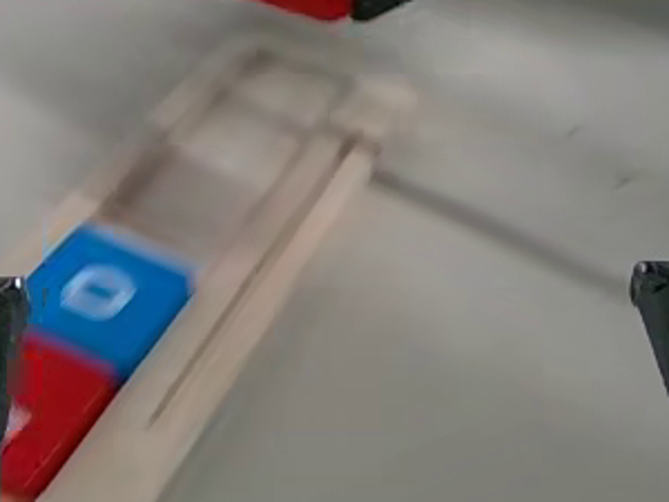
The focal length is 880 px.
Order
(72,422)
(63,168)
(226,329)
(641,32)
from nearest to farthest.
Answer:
(72,422) → (226,329) → (63,168) → (641,32)

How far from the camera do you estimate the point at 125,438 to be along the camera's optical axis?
16.5 centimetres

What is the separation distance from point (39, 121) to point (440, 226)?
112 millimetres

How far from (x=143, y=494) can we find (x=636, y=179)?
163 mm

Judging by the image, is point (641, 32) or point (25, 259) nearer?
point (25, 259)

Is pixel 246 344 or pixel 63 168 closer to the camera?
pixel 246 344

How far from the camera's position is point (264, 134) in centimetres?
24.1

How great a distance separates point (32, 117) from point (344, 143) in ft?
0.283

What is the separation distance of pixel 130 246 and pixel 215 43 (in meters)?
0.102

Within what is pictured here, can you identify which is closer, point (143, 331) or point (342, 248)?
point (143, 331)

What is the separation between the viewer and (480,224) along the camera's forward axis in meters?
0.227

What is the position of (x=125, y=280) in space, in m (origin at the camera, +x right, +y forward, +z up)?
(-0.045, 0.188, -0.006)

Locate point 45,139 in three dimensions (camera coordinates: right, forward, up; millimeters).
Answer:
(-77, 231, 30)

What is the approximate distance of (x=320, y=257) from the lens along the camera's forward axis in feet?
0.692

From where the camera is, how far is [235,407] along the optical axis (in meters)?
0.177

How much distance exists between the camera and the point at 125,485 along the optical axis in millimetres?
157

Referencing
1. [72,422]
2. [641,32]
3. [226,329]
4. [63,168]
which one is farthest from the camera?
[641,32]

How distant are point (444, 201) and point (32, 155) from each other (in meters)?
0.108

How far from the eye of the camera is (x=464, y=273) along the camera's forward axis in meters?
0.214

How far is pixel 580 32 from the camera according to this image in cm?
30.6

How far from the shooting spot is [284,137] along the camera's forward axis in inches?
9.49

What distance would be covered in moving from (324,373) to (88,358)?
0.161ft

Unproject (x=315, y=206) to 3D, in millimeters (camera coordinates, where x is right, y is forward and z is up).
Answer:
(-5, 220, 11)
